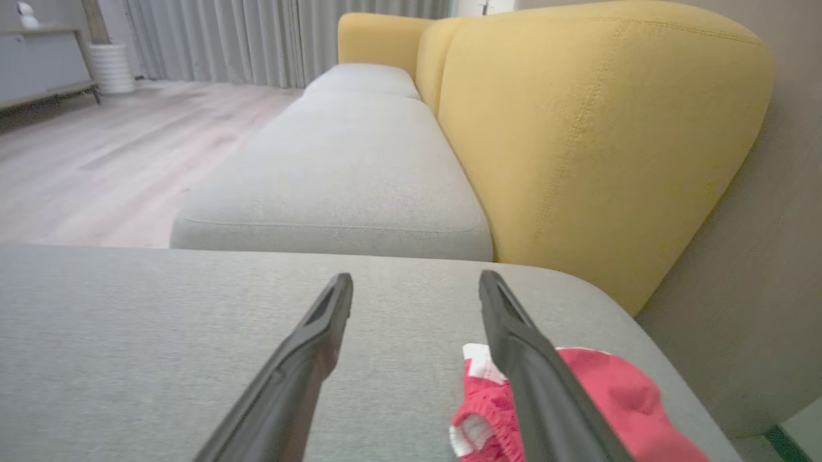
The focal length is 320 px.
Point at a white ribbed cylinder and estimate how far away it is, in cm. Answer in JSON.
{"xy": [115, 79], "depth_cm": 241.6}
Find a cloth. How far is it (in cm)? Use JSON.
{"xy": [623, 392], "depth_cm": 22.5}
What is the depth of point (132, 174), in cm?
134.2
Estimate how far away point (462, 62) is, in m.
1.027
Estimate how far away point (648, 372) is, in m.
0.295
